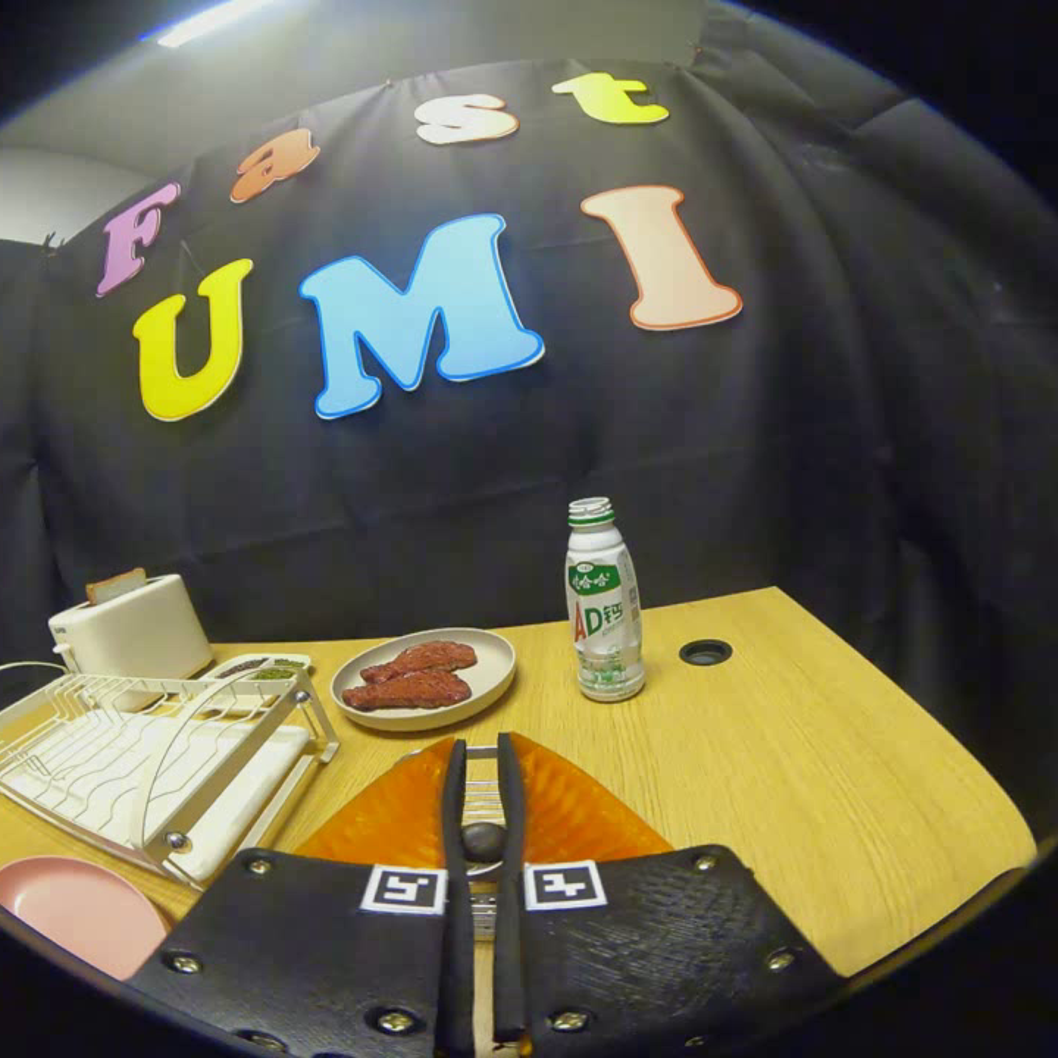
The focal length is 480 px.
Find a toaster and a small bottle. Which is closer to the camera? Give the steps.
Toaster: at (132, 625), depth ≈ 51.2 cm
Small bottle: at (604, 603), depth ≈ 37.5 cm
Comparison: 37.5 < 51.2
Answer: small bottle
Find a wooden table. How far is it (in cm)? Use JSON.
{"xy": [826, 794], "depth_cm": 20.4}
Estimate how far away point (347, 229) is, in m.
0.597
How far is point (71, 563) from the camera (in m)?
0.790
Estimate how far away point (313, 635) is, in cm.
73.9
